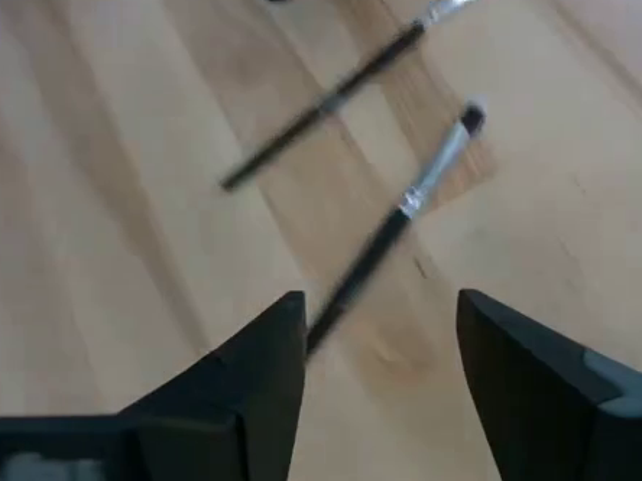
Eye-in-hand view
Is the spot at pixel (421, 400) in front of the spot at pixel (584, 361), as seen from the camera? True or false?

false

Estimate how far from the lens the spot at pixel (399, 445) is. Give it in inches. A rough figure will do. Spell it out.

six inches

Hey, which is nearer the camera, the spot at pixel (0, 211) or the spot at pixel (354, 403)?

the spot at pixel (354, 403)

Measure the straight-line distance from the spot at pixel (64, 7) to the spot at pixel (421, 400). Give it in inches. A rough figure will do. Spell it out.

ten inches

Which is nearest the camera out of the spot at pixel (621, 31) and the spot at pixel (64, 7)?

the spot at pixel (621, 31)

